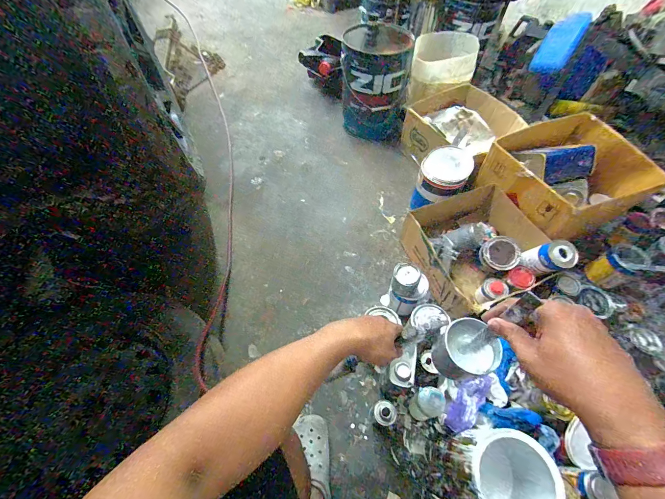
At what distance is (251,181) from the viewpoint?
1273 mm

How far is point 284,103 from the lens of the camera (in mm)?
1628

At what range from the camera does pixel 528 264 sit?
35.34 inches

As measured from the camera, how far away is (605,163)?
96.9 cm

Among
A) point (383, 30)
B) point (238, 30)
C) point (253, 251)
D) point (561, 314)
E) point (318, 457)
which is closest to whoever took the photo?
point (561, 314)

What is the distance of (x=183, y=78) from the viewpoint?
1.726 m

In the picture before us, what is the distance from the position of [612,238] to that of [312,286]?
0.961 meters

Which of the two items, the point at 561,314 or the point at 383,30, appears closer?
the point at 561,314

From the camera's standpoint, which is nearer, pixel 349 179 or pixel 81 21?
pixel 81 21

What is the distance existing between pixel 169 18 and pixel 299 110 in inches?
53.83

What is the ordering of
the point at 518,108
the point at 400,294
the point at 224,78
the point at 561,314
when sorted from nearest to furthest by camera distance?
1. the point at 561,314
2. the point at 400,294
3. the point at 518,108
4. the point at 224,78

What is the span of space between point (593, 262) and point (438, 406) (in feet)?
2.437

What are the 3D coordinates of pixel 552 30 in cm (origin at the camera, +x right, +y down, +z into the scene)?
(95.5, -95.0, 129.3)

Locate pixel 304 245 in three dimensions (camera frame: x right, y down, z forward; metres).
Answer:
(-0.104, -0.013, 1.100)

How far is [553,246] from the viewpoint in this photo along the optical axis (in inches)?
32.87

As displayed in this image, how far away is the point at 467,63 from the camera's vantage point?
1.288 metres

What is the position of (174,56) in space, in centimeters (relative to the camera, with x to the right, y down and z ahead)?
(-95.6, -116.6, 180.2)

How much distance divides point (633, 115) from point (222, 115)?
1776 millimetres

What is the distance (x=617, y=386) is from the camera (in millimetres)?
231

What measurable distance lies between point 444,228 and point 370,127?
57.7cm

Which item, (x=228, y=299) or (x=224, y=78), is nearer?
(x=228, y=299)

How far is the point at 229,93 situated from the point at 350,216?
3.586 feet

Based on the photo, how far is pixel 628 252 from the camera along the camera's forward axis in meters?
0.926
